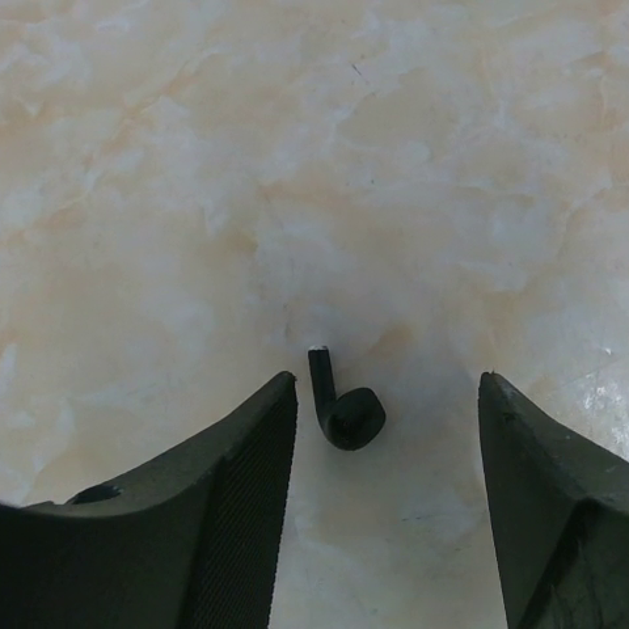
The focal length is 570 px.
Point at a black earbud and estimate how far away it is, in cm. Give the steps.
Location: (349, 413)
Endpoints: (310, 375), (372, 437)
Span in the image = √((372 - 310)² + (437 - 375)²) = 88 px
Real span ≈ 2.5 cm
Distance from the camera = focal length × real span / span in the image = 570 × 2.5 / 88 = 16.2 cm
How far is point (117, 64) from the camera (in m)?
0.187
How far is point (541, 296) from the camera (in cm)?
16.6
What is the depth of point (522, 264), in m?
0.167
